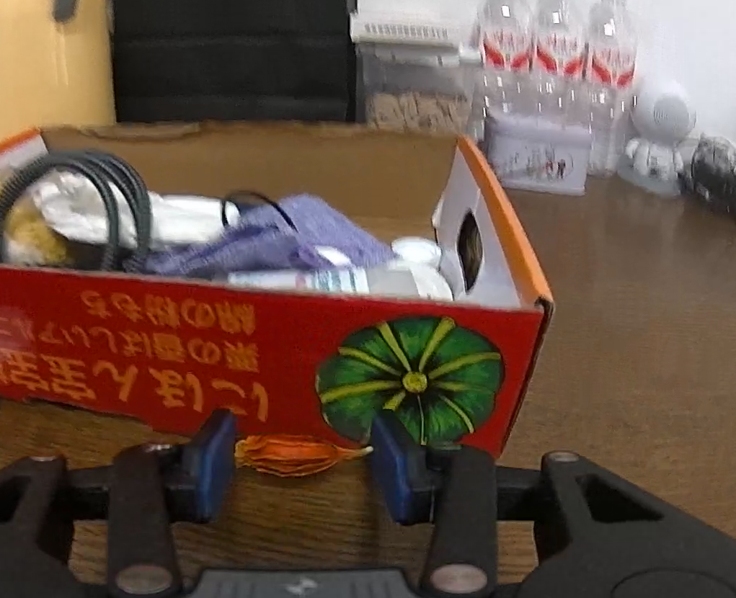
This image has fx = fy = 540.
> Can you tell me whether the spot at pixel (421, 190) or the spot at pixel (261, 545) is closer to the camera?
The spot at pixel (261, 545).
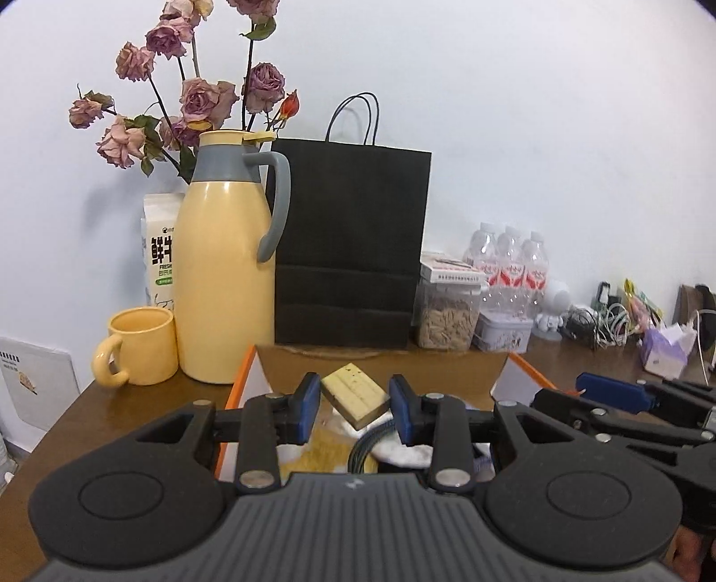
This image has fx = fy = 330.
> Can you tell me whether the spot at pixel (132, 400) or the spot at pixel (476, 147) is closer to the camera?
The spot at pixel (132, 400).
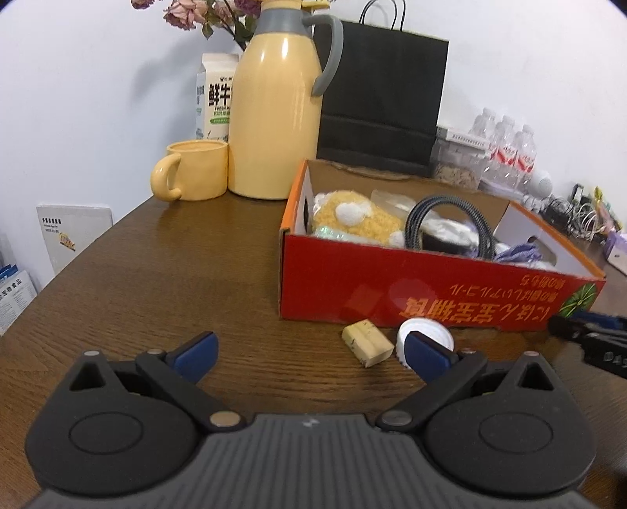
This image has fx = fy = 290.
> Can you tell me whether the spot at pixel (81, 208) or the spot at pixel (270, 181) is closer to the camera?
The spot at pixel (270, 181).
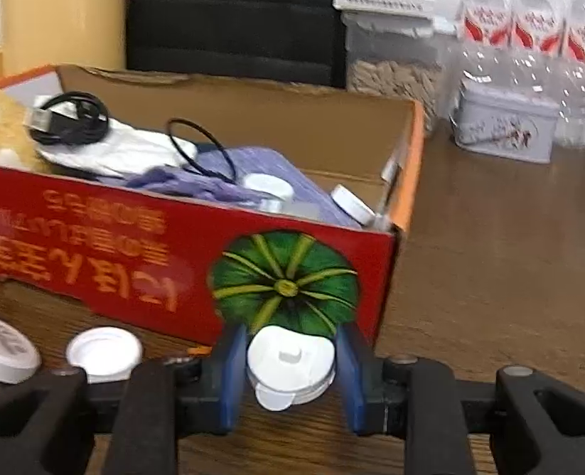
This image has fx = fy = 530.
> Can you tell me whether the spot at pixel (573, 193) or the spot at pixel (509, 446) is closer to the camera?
The spot at pixel (509, 446).
